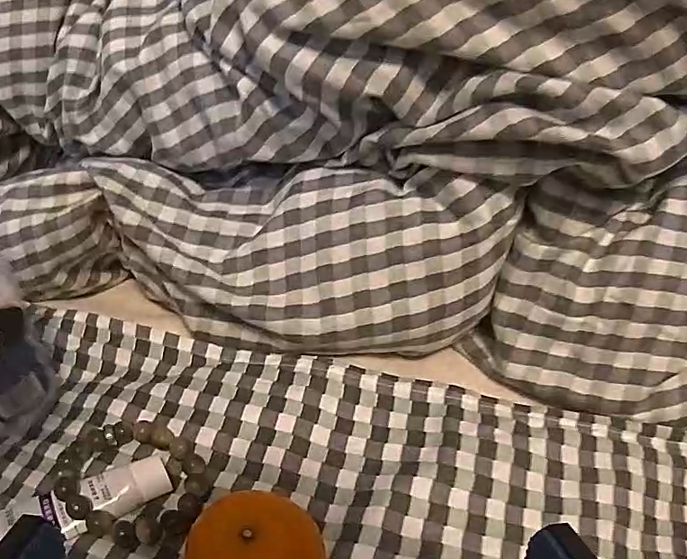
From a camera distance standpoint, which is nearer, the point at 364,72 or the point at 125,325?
the point at 364,72

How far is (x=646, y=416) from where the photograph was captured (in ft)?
0.894

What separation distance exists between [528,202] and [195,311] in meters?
0.206

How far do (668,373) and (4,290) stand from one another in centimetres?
35.2

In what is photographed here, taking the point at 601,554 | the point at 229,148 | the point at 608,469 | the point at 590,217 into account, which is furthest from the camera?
the point at 229,148

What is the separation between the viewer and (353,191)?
31.1 centimetres

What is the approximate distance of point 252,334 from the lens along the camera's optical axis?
324 mm

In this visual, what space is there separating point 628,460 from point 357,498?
0.478 ft

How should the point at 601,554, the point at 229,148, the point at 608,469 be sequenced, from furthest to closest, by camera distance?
the point at 229,148 > the point at 608,469 > the point at 601,554

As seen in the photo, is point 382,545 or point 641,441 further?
point 641,441

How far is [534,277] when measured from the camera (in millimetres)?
299

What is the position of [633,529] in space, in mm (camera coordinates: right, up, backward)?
(146, -116, -227)

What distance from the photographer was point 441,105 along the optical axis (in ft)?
0.867

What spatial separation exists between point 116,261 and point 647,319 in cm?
35.7

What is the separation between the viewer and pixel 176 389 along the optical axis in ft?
0.962

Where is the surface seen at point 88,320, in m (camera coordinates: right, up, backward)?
(-0.160, -0.023, -0.324)

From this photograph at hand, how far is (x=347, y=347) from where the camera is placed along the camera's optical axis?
314 millimetres

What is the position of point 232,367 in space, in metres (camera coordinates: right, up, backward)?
(-0.063, -0.049, -0.308)

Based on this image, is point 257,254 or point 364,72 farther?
point 257,254

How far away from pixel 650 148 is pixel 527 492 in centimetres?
17.6

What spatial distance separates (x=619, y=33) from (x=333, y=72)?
5.47 inches

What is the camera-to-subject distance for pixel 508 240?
299 millimetres

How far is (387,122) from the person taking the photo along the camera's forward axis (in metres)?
0.286
